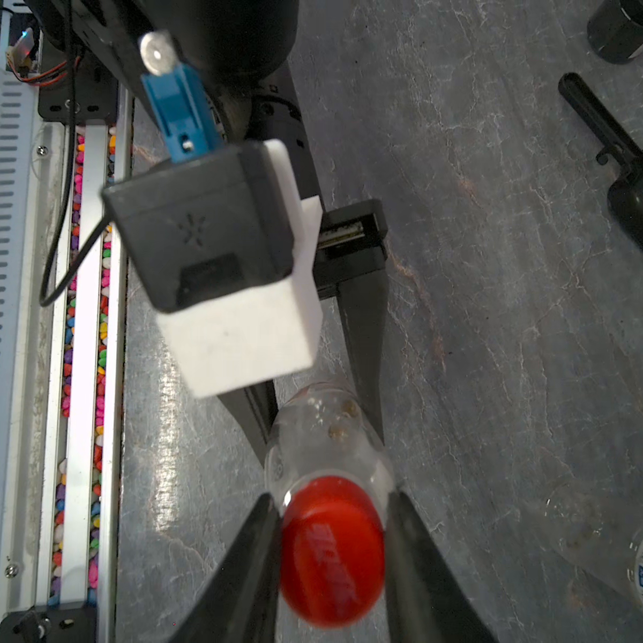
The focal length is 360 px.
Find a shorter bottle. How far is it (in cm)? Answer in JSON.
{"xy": [349, 480], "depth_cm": 9.6}
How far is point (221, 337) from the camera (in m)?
0.079
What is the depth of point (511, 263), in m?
0.371
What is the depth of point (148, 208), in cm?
7.3
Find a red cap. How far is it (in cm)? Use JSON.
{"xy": [331, 574], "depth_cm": 8.7}
